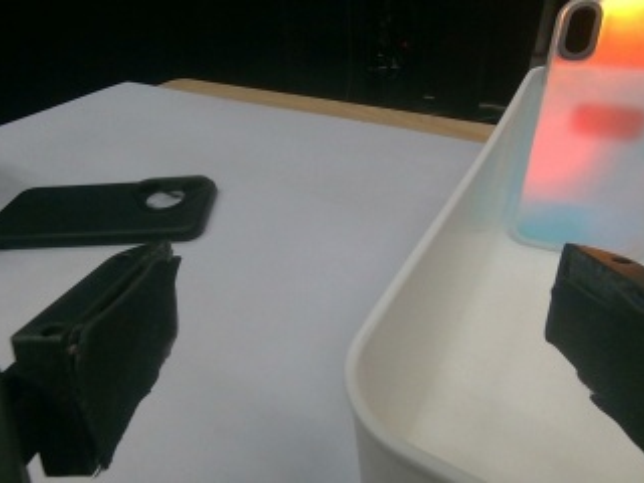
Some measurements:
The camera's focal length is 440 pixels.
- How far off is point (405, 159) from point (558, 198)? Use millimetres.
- approximately 149 millimetres
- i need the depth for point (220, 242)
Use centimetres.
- approximately 30.0 centimetres
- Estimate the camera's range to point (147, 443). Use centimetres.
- approximately 18.5 centimetres
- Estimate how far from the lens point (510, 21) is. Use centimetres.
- approximately 146.8 centimetres
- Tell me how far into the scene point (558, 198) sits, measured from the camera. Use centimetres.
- approximately 26.3 centimetres
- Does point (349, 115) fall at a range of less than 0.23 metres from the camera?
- no
